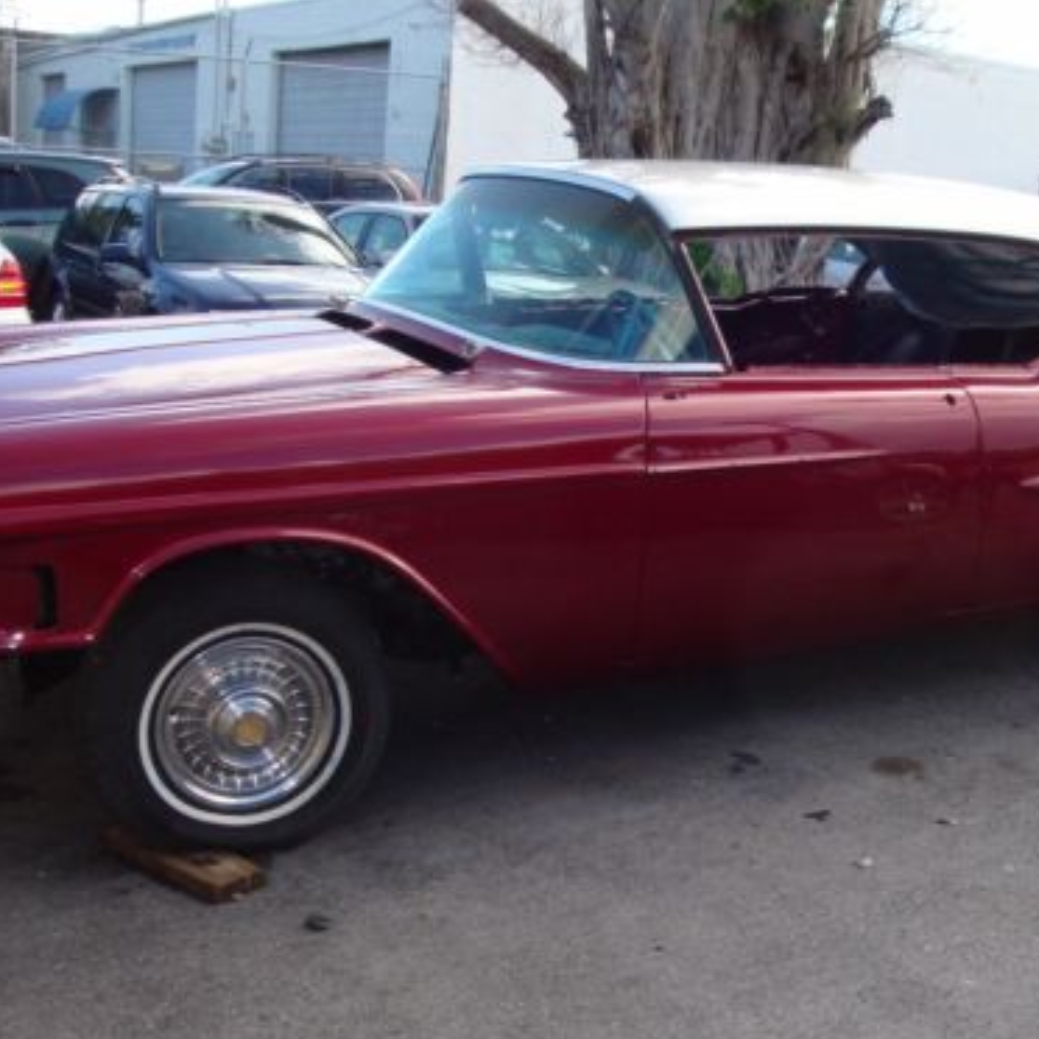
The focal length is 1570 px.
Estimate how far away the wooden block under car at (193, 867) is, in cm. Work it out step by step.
Endpoints: (102, 841), (266, 880)
Actual size: about 39.3 cm
Size in pixels = sqrt((266 - 102)^2 + (880 - 841)^2) = 169 px
Depth = focal length * actual size / size in pixels = 1570 * 39.3 / 169 = 365.1 cm
